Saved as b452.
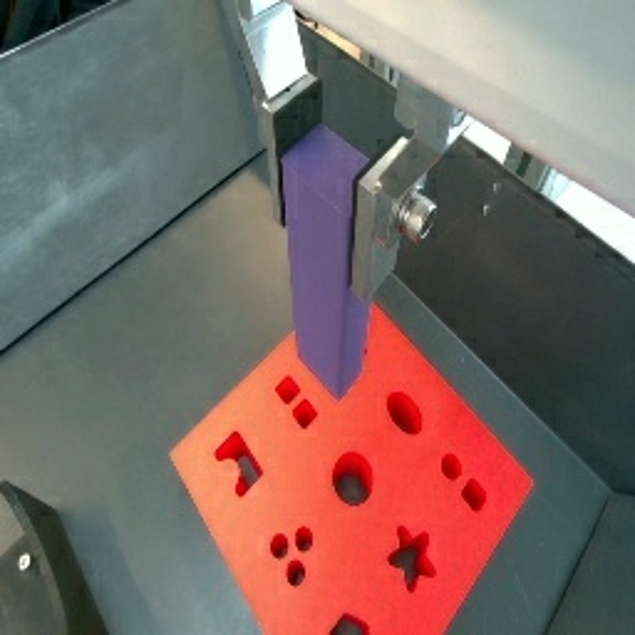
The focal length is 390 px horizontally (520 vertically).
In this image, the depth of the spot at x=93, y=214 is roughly forty-eight centimetres.
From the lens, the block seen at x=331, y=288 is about fifteen centimetres away.
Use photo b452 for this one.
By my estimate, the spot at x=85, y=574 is thirty-five centimetres from the camera.
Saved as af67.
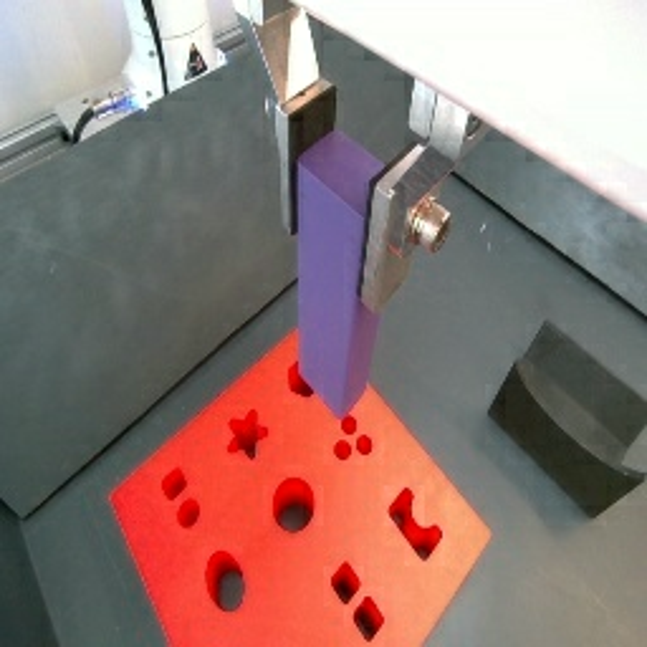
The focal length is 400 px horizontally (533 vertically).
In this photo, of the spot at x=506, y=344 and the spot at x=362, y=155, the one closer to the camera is the spot at x=362, y=155.
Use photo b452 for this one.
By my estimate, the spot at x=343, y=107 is forty-eight centimetres from the camera.
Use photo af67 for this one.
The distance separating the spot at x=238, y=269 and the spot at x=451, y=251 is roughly twenty-nine centimetres.
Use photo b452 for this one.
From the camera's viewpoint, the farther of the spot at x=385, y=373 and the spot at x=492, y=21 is the spot at x=385, y=373.
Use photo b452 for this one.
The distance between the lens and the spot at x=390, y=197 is eleven centimetres.
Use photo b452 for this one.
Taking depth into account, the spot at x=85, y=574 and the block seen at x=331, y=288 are thirty-five centimetres apart.
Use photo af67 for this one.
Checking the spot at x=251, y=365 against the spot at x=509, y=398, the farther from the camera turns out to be the spot at x=251, y=365.
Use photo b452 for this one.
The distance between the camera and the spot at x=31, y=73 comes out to forty-five centimetres.
